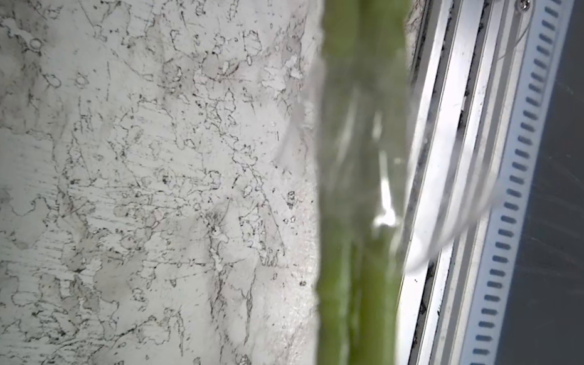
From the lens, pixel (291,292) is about 11.4 inches away.
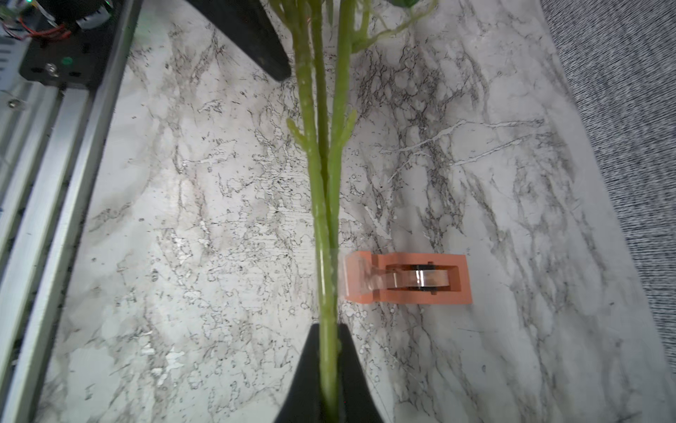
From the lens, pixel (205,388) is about 8.6 inches away.
